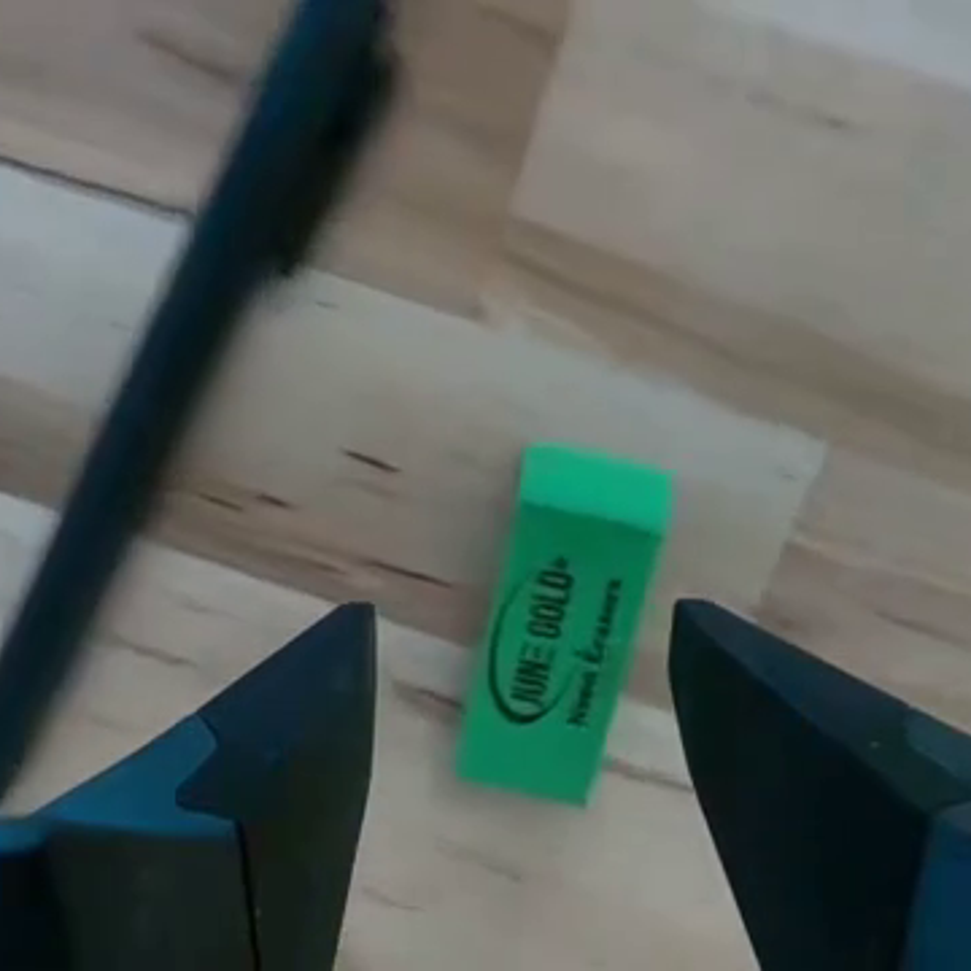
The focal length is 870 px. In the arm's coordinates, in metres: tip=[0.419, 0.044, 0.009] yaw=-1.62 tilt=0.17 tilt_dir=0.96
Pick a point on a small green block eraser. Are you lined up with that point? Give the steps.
Small green block eraser: at (567, 662)
Where the gripper would land: (537, 614)
Offset right in the image ≈ 0.004 m
Offset up in the image ≈ -0.007 m
Image right, in the arm's axes = (cos(yaw), sin(yaw)) = (cos(-1.62), sin(-1.62)) = (-0.049, -0.999)
Image up, in the arm's axes = (-sin(yaw), cos(yaw)) = (0.999, -0.049)
Move = offset right × image right + offset up × image up = 0.004 × (-0.049, -0.999) + (-0.007) × (0.999, -0.049) = (-0.007, -0.004) m
New position = tip + move = (0.419, 0.044) + (-0.007, -0.004) = (0.412, 0.040) m
Length of the move = √((-0.007)² + (-0.004)²) = 0.008 m
Lined up (within 0.02 m)? 0.008 < 0.02, so yes
